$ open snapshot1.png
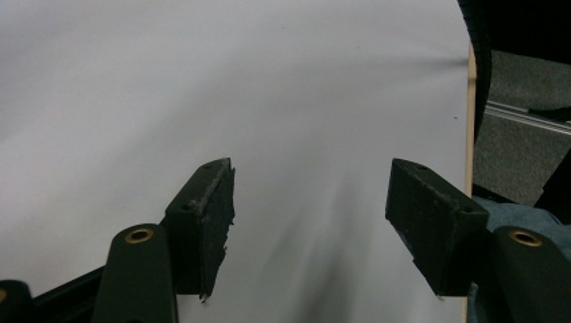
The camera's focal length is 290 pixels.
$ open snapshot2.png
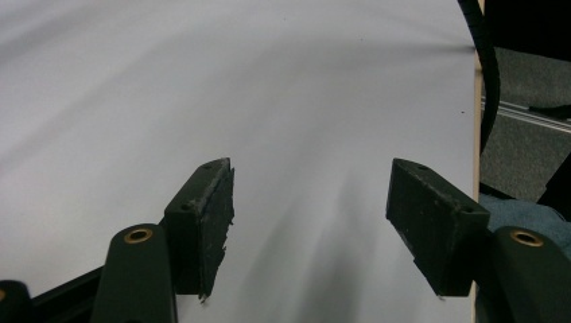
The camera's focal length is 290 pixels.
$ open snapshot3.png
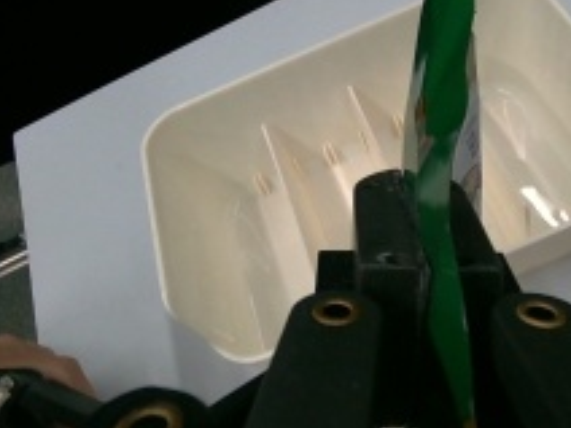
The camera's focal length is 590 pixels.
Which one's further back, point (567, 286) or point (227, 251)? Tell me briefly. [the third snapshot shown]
Point (227, 251) is the farther one.
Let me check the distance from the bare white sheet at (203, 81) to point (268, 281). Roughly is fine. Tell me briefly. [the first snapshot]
Best guess: 15 centimeters.
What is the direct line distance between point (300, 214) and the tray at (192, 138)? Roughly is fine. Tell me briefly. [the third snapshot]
8 centimeters
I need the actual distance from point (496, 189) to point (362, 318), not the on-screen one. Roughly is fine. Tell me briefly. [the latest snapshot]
About 30 centimeters.
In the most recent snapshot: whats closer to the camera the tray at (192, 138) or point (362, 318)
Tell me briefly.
Should be point (362, 318).
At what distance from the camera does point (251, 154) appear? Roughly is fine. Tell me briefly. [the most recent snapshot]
Point (251, 154) sits about 37 centimeters away.
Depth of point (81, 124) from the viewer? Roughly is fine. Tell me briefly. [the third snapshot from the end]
Point (81, 124) sits about 19 centimeters away.
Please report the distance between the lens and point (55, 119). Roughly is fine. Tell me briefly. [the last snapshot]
Point (55, 119) sits about 51 centimeters away.
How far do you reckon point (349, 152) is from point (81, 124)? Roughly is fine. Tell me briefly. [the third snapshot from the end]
I get 17 centimeters.
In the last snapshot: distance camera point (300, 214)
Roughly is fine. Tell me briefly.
It's roughly 33 centimeters from the lens.
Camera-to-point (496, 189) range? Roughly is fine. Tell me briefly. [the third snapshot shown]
It's roughly 34 centimeters from the lens.
